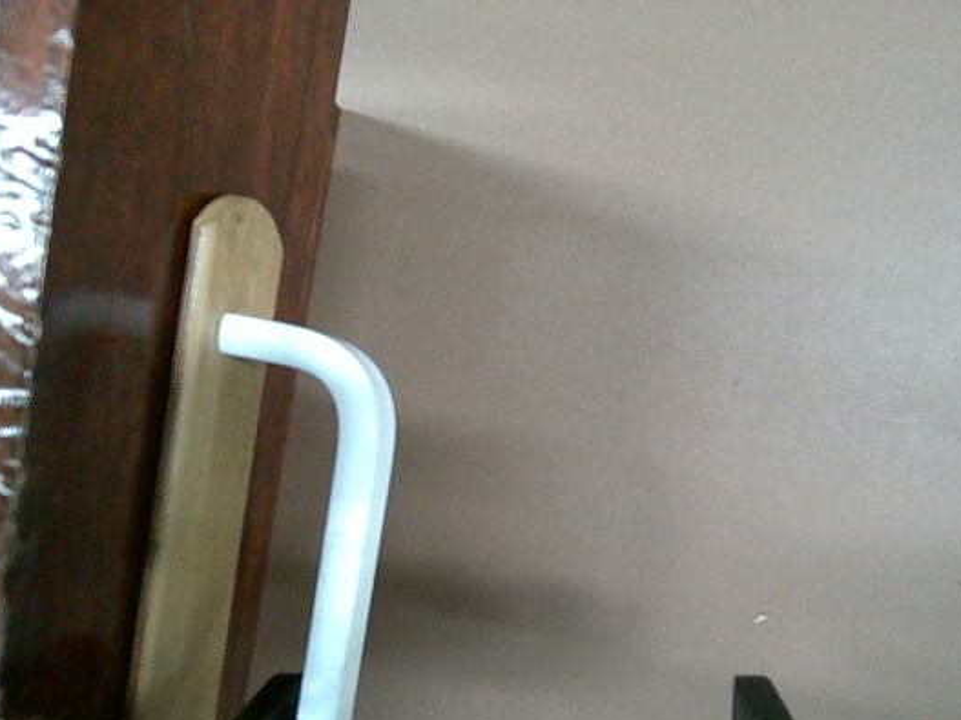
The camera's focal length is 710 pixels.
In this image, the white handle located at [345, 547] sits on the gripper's left.
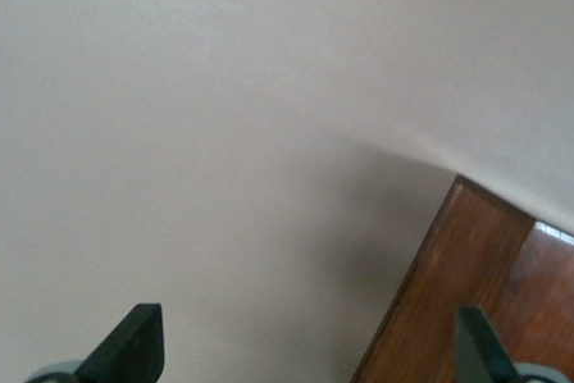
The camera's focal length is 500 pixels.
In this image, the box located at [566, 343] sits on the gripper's right.
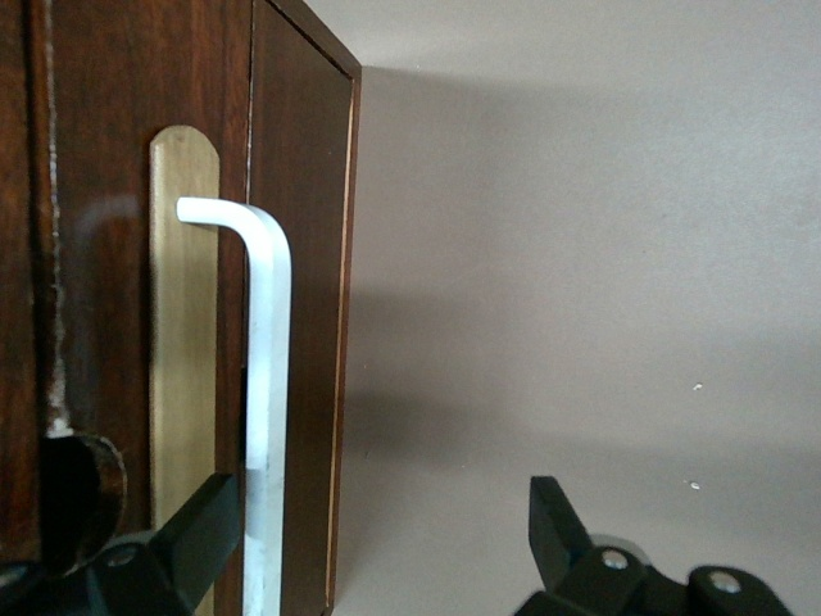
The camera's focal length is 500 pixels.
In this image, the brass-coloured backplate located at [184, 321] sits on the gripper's left.
